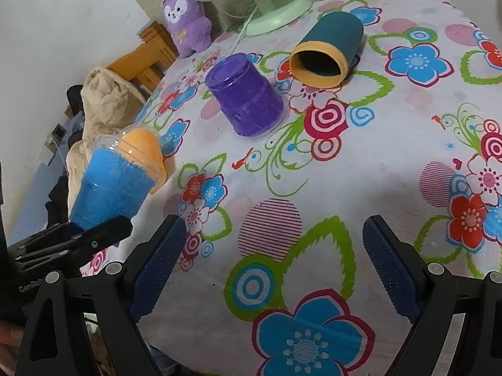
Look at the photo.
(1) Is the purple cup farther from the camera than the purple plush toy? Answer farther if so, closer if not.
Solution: closer
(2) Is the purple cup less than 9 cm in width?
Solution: yes
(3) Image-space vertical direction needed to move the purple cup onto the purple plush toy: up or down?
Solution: up
